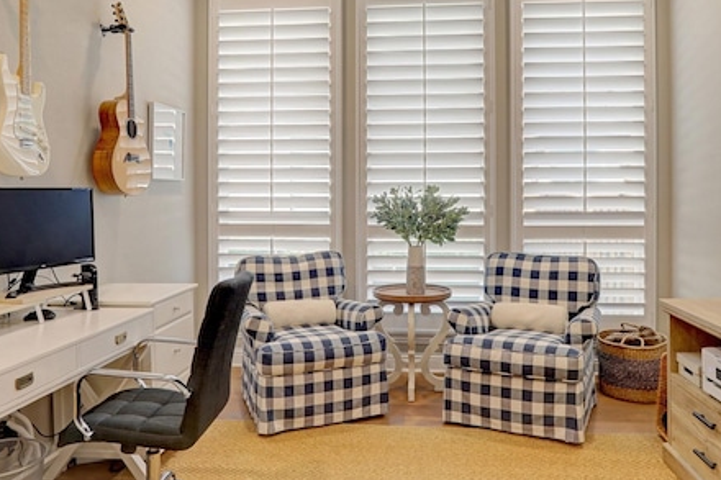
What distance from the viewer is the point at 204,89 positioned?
4.39 m

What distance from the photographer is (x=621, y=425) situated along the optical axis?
10.7ft

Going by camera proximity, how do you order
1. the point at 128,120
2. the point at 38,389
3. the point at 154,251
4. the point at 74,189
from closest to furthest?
the point at 38,389
the point at 74,189
the point at 128,120
the point at 154,251

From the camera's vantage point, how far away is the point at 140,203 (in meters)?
3.60

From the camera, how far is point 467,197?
4.13 meters

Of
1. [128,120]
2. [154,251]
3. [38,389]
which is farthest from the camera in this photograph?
[154,251]

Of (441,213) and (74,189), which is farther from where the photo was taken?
(441,213)

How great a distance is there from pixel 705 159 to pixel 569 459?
1.99 m

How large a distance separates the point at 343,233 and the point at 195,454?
186cm

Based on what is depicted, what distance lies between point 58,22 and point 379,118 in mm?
2111

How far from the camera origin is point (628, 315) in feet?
13.3

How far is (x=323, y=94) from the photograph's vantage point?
423 cm

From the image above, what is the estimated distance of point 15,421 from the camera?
8.43 ft

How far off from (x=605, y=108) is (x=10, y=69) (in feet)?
11.5

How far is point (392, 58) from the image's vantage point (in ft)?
13.6

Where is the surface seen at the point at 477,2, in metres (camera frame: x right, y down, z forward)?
(0.84, -1.70, 4.03)

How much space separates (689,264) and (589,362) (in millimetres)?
1155

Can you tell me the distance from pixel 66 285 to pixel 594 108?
11.1 ft

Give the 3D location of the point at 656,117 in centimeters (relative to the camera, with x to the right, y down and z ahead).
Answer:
(206, -86, 394)

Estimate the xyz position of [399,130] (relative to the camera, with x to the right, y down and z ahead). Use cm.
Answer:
(28, -80, 416)

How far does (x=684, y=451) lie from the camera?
2602mm

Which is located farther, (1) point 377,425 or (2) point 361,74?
(2) point 361,74

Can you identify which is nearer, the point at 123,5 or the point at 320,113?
the point at 123,5
